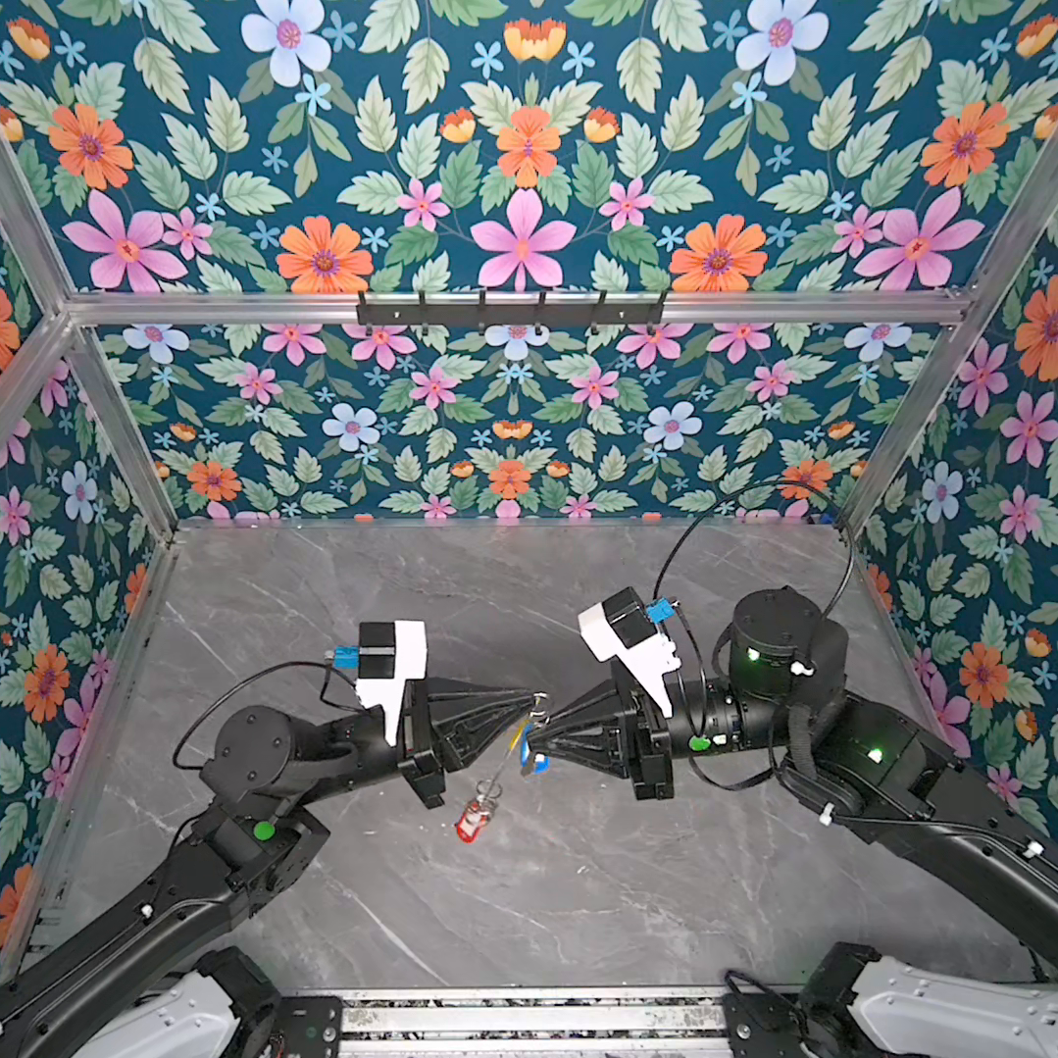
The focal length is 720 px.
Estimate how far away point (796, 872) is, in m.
0.866
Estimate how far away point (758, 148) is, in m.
0.814
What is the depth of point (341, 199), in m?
0.854
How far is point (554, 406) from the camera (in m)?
1.095
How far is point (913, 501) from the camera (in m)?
1.110
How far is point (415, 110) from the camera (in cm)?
77.7
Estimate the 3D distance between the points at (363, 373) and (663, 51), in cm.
52.9
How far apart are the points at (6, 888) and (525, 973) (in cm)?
63.0
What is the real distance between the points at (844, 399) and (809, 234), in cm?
28.6
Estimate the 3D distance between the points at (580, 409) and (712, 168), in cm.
36.1
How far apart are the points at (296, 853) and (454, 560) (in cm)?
70.2
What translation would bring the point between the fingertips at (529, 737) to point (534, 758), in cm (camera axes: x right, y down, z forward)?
0.6, 1.9, 1.1
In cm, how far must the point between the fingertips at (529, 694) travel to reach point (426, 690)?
7.8
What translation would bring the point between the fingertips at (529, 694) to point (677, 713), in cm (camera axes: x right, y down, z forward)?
10.7, 1.1, -2.1
